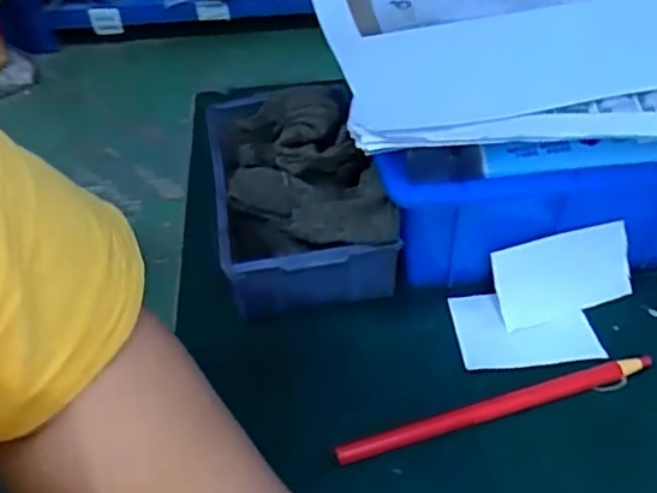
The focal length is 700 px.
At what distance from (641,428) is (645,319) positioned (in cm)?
6.7

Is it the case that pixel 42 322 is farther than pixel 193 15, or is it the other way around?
pixel 193 15

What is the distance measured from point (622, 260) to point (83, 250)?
0.29 meters

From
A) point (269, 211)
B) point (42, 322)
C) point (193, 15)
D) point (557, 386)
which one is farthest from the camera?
point (193, 15)

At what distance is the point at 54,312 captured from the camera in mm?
215

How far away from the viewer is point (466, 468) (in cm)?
34.1

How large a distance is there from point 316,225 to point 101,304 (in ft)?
0.54

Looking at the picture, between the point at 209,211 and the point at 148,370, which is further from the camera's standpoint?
the point at 209,211

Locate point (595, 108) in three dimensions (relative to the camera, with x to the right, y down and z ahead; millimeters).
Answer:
(124, -64, 333)

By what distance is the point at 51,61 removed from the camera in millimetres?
2222

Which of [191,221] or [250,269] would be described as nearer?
[250,269]

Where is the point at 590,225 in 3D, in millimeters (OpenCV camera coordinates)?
(139, -11, 377)

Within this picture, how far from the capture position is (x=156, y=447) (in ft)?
0.82

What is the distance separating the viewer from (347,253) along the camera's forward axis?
1.186ft

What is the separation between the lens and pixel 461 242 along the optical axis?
37.7 centimetres

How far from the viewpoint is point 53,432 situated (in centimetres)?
25.4

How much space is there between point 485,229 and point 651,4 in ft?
0.56

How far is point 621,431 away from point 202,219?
25.1 cm

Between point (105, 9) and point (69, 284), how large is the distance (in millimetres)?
2081

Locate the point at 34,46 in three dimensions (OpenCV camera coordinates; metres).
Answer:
(-0.917, -0.624, 2.171)

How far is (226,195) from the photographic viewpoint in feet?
1.30

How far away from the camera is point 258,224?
406mm

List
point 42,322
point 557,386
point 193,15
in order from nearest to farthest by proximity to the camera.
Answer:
point 42,322
point 557,386
point 193,15
